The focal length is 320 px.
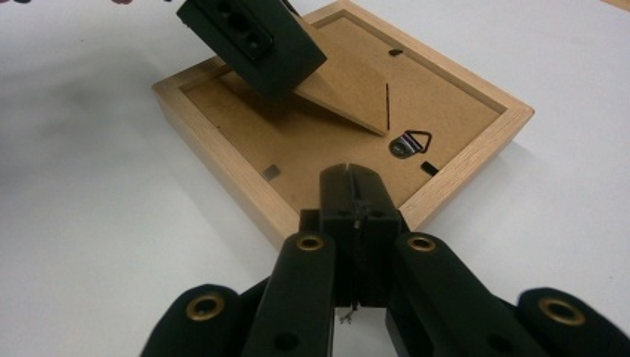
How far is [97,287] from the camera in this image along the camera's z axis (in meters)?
0.122

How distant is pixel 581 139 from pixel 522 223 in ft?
0.235

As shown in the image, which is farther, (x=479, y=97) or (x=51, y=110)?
(x=51, y=110)

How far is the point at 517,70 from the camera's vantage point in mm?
203

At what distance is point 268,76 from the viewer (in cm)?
9.8

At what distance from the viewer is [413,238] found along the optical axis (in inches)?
2.80

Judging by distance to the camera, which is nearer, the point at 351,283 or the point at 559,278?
the point at 351,283

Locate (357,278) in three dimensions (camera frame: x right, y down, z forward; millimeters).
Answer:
(10, 24, 76)

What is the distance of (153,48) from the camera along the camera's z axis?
0.204m

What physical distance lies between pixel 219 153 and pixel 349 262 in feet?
0.198

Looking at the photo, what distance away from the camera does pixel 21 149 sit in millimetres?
157

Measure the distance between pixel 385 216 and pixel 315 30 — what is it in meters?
0.094

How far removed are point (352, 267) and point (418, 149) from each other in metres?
0.072

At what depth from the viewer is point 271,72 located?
97 millimetres

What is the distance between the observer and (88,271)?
12.5 cm

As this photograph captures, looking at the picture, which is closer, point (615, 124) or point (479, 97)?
point (479, 97)

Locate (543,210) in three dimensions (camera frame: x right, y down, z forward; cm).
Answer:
(10.5, 1.5, 14.7)

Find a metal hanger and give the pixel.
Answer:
(412, 145)
